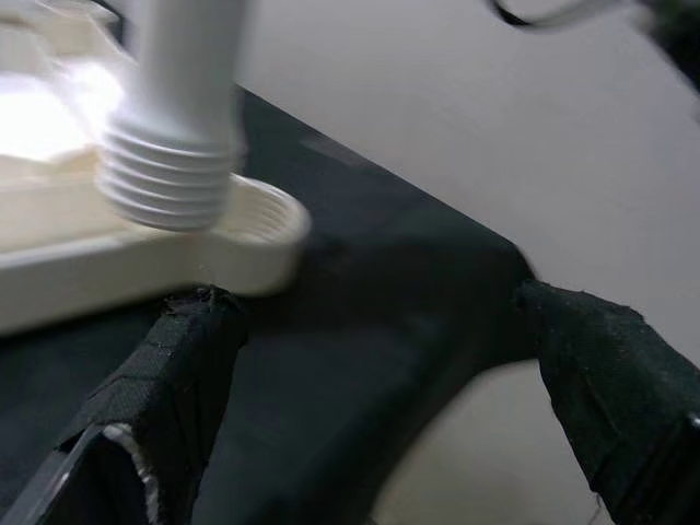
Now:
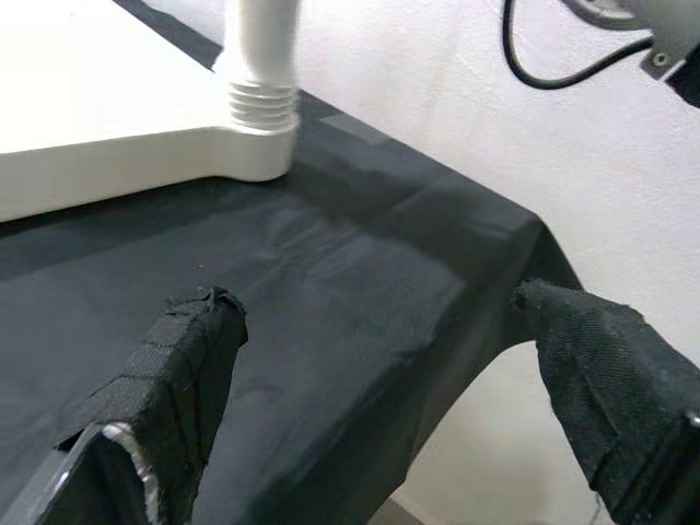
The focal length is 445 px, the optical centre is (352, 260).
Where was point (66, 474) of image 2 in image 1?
on the gripper
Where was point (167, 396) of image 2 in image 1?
on the gripper
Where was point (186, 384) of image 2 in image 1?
on the gripper
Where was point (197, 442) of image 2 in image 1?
on the gripper
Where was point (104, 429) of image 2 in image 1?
on the gripper
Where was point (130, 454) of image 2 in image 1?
on the gripper
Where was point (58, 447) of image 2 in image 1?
on the gripper
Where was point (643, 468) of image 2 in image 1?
on the gripper
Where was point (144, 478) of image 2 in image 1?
on the gripper
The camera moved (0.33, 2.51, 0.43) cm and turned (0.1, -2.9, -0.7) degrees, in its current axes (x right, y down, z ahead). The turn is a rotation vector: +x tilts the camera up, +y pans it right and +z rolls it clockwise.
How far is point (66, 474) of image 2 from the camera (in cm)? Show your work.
Same point in image 1: it moves with the camera, so can't triangulate
Depth ≈ 5.4 cm
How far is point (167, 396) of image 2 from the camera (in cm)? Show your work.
Same point in image 1: it moves with the camera, so can't triangulate
Depth ≈ 6.7 cm
